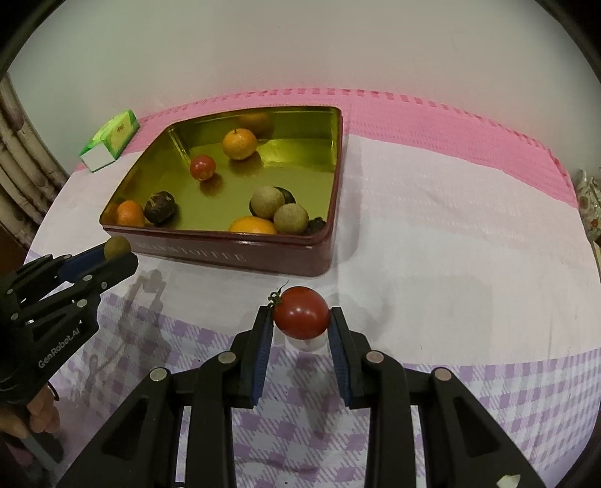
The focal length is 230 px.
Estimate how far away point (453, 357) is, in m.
0.132
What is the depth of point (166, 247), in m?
0.177
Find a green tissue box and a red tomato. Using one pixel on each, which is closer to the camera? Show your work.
Green tissue box: pixel (113, 146), depth ≈ 32.0 cm
Red tomato: pixel (301, 312), depth ≈ 10.8 cm
Comparison: 10.8 < 32.0
Answer: red tomato
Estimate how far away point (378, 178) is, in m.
0.217
